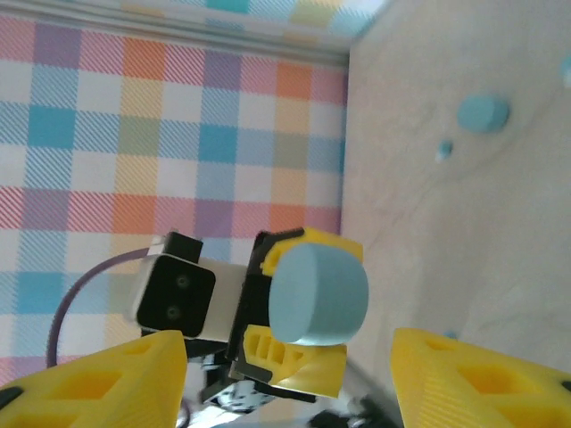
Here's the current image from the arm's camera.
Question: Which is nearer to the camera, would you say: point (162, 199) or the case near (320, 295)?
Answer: case near (320, 295)

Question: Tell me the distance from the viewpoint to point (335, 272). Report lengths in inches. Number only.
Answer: 5.2

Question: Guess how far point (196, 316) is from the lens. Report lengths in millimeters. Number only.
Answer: 206

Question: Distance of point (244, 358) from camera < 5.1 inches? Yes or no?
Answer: no

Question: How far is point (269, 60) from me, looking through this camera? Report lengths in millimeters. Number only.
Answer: 852

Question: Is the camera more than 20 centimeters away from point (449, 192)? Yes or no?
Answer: yes

